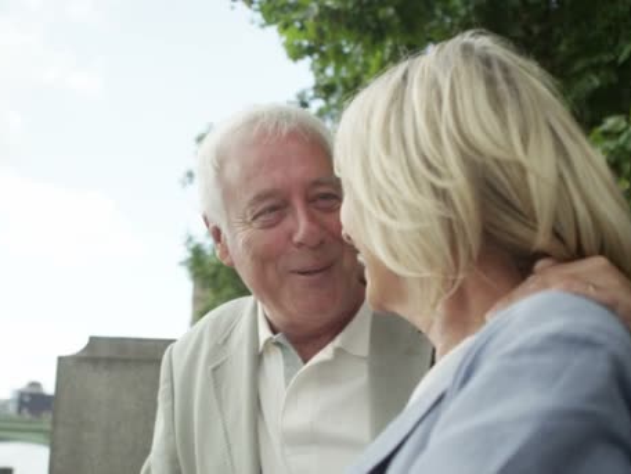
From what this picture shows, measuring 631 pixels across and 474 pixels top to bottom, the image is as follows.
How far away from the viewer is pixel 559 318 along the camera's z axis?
1.26m

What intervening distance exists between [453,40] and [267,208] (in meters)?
1.17

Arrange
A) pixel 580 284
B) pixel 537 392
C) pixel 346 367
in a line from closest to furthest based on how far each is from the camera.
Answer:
1. pixel 537 392
2. pixel 580 284
3. pixel 346 367

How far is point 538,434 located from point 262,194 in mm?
1781

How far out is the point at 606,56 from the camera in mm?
5846

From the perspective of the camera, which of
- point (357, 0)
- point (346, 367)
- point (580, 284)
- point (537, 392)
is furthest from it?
point (357, 0)

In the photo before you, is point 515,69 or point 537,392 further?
point 515,69

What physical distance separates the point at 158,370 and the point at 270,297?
3.72ft

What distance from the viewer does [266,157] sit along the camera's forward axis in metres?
2.89

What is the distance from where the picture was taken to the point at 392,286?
5.76ft

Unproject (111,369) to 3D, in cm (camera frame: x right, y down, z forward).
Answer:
(-74, 48, 381)

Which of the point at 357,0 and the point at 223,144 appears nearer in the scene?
the point at 223,144

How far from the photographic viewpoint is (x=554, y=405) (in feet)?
3.85

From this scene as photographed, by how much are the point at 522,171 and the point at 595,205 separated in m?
0.12

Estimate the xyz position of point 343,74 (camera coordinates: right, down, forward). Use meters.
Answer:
(0.21, -1.19, 7.74)

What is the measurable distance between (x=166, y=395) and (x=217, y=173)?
2.07ft

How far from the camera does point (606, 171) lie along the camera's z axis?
1598mm

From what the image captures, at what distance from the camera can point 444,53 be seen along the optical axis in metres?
1.74

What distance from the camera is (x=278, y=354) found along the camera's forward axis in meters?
2.91

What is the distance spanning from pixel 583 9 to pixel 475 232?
4.87 m

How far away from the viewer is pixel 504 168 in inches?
61.2

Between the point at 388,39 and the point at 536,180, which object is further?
the point at 388,39

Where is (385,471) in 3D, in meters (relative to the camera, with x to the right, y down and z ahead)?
(0.09, 0.31, 1.41)
